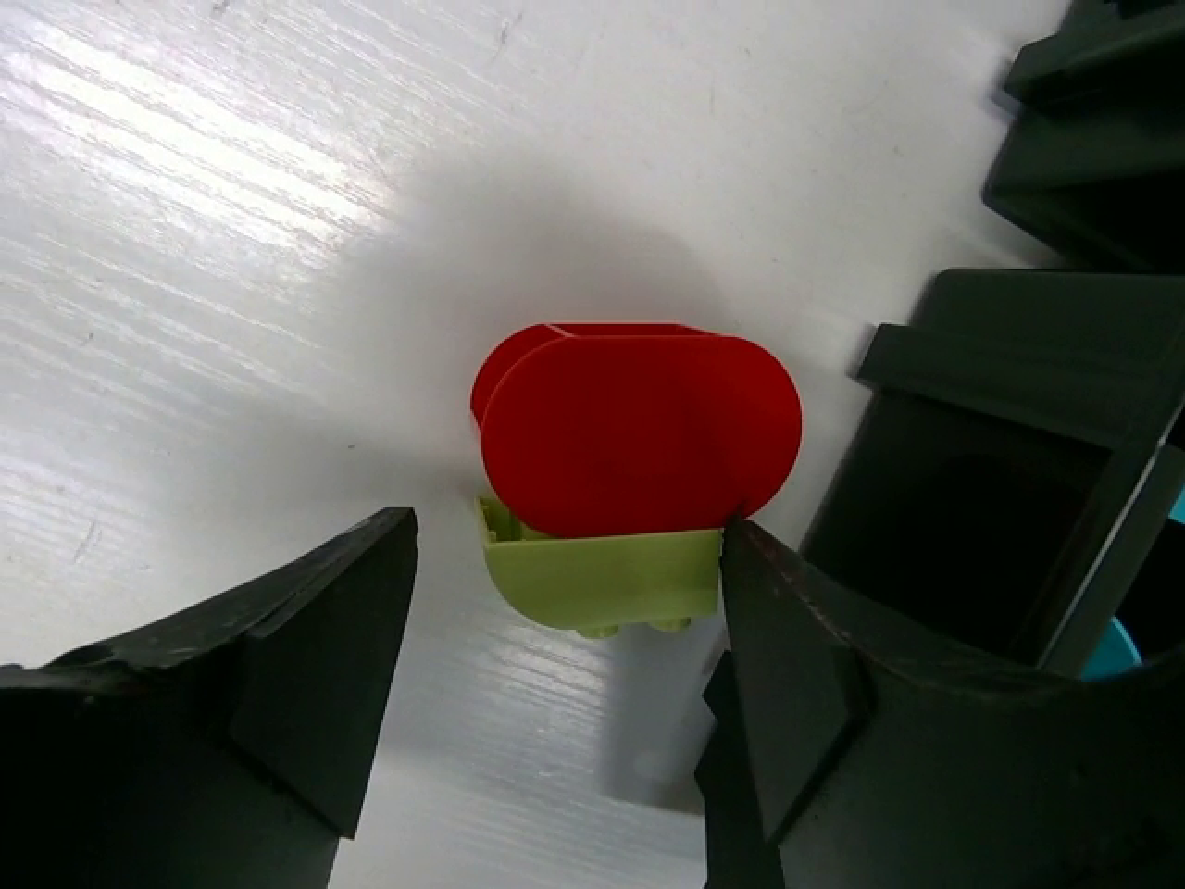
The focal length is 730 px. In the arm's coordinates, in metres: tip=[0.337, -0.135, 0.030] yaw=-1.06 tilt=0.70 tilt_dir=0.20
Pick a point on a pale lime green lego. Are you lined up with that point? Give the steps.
Pale lime green lego: pixel (586, 584)
Where the gripper would land, going straight down: (562, 532)
Offset right in the image ≈ 0.001 m
Offset up in the image ≈ -0.008 m
Image right, in the arm's axes = (cos(yaw), sin(yaw)) = (cos(-1.06), sin(-1.06)) = (0.489, -0.872)
Image up, in the arm's axes = (-sin(yaw), cos(yaw)) = (0.872, 0.489)
Move = offset right · image right + offset up · image up = 0.001 · (0.489, -0.872) + (-0.008) · (0.872, 0.489) = (-0.006, -0.005) m
Target = tip + move = (0.337, -0.135) + (-0.006, -0.005) = (0.331, -0.140) m
Distance to move = √((-0.006)² + (-0.005)²) = 0.008 m
Lined up (within 0.02 m)? 0.008 < 0.02, so yes
